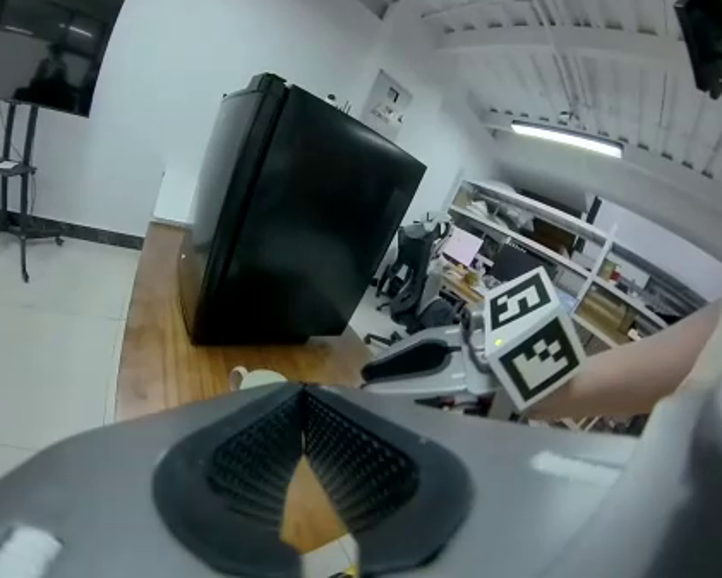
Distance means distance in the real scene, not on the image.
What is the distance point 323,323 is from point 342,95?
2.15 metres

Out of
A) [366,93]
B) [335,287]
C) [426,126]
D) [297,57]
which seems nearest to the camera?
[335,287]

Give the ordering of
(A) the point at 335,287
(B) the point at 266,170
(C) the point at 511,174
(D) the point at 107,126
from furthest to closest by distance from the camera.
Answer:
(C) the point at 511,174
(D) the point at 107,126
(A) the point at 335,287
(B) the point at 266,170

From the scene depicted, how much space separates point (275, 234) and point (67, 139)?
2.05m

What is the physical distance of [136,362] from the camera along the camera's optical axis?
0.32 m

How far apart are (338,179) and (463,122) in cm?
346.2

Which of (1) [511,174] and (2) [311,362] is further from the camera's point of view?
(1) [511,174]

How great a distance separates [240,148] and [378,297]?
9.896 feet

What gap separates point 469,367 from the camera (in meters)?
0.22

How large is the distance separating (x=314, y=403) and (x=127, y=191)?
219.1 cm

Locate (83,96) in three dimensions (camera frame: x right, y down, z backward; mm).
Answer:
(-1286, -919, -576)

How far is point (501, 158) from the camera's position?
366.6cm

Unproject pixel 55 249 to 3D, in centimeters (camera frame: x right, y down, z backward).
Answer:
(-212.8, -21.7, -103.1)

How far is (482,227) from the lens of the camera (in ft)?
12.35

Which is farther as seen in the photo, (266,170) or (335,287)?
(335,287)

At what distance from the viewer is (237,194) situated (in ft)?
1.08

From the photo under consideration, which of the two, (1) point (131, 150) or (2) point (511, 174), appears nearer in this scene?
(1) point (131, 150)

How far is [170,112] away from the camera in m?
1.22

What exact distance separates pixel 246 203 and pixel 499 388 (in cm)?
37.3

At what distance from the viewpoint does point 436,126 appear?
105.30 inches

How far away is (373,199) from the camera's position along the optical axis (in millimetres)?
485

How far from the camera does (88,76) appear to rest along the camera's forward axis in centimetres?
53.8

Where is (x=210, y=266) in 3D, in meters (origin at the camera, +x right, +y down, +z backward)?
(-0.242, -0.033, -0.370)
